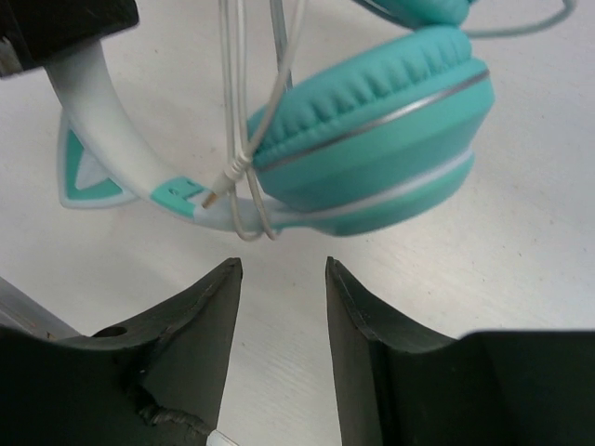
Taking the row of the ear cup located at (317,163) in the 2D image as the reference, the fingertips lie below it.
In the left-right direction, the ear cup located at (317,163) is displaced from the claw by 13 mm to the right.
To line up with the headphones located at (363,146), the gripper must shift right.
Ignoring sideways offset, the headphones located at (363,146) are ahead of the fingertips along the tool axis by 15 mm.
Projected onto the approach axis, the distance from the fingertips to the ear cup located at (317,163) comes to 15 mm.
